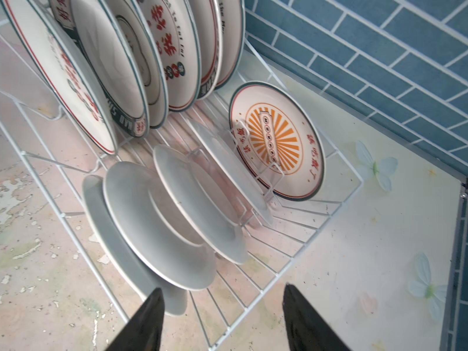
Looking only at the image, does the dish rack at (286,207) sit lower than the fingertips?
No.
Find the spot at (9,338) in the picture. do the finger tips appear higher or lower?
In the picture, the finger tips appear higher than the spot at (9,338).
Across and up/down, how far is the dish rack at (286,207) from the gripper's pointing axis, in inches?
The gripper should go 5.0 in right and 4.7 in down.
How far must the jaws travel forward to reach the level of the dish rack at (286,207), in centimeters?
The dish rack at (286,207) is 25.6 cm ahead.
